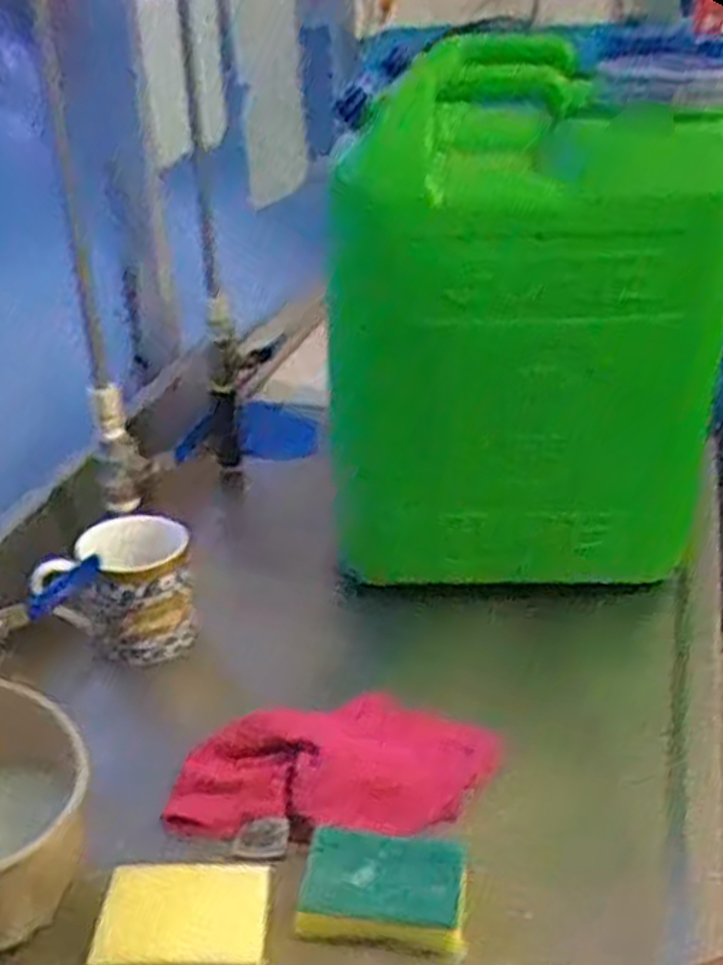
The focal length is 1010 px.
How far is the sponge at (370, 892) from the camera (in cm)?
64.7
